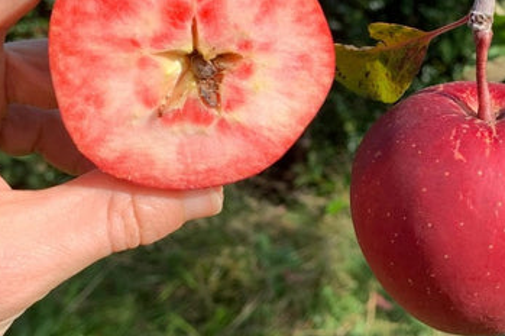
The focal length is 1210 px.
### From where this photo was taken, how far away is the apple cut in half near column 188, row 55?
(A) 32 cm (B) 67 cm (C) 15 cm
A

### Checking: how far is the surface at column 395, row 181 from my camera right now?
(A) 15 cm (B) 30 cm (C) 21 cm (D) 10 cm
B

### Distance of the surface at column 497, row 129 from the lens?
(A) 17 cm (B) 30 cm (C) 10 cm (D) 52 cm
B

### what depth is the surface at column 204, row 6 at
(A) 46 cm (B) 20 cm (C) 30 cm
C

